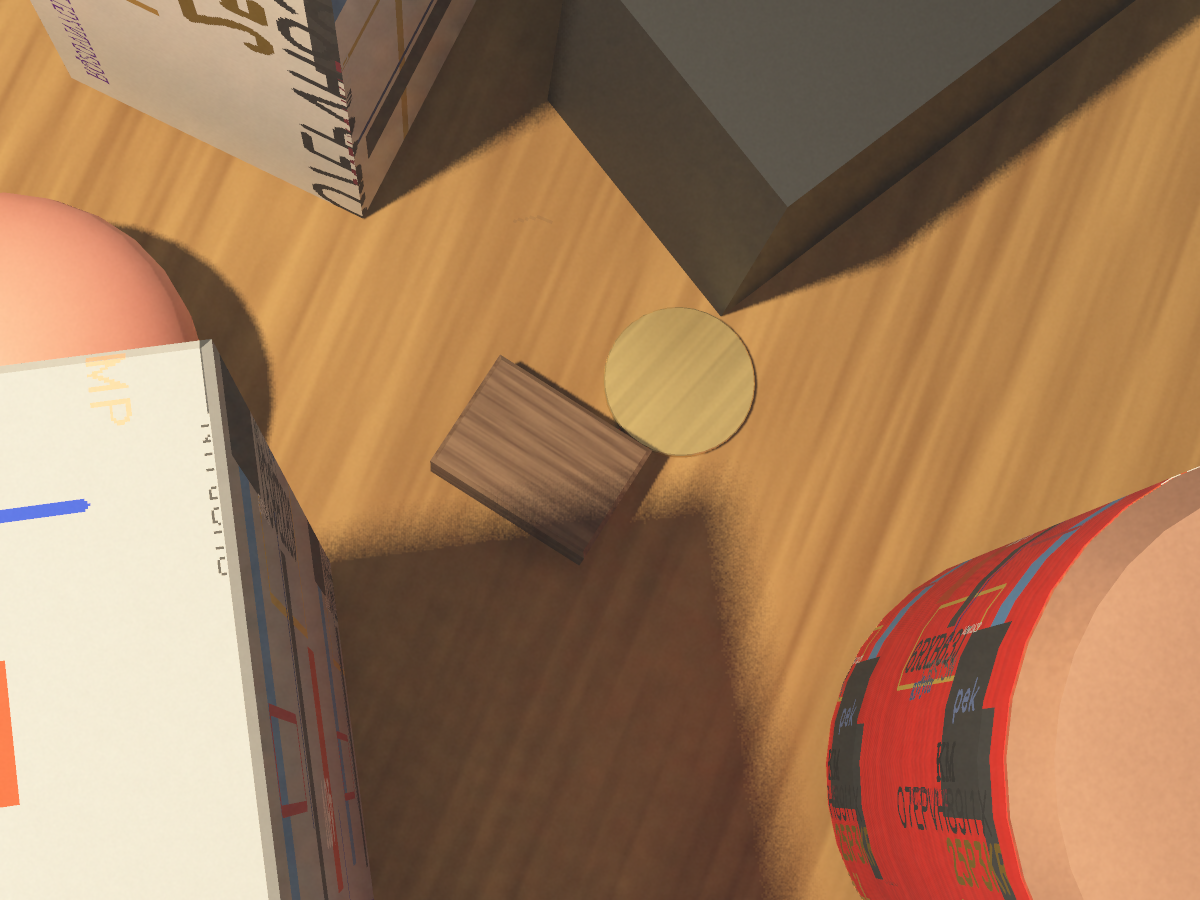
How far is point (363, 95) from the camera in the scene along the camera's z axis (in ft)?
0.910

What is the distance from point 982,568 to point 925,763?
35mm

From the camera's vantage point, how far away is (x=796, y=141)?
266 mm

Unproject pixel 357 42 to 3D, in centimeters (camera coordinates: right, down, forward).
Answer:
(-3.2, -5.3, 25.7)

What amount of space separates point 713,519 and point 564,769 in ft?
0.155

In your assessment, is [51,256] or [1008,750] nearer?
[1008,750]

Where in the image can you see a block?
(539, 459)

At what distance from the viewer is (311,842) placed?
0.615ft

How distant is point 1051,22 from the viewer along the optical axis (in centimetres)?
28.7

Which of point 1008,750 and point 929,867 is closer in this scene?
point 1008,750

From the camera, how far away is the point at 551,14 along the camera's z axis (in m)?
0.334

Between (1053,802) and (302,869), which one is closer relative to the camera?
(302,869)

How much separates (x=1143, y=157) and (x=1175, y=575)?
0.144 metres

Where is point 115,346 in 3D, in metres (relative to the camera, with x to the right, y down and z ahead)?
(-0.066, -0.014, 0.269)

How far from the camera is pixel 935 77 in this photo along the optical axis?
0.881 ft

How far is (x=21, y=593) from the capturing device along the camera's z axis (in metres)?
0.148

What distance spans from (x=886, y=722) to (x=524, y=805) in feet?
0.221

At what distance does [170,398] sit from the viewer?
0.151 m
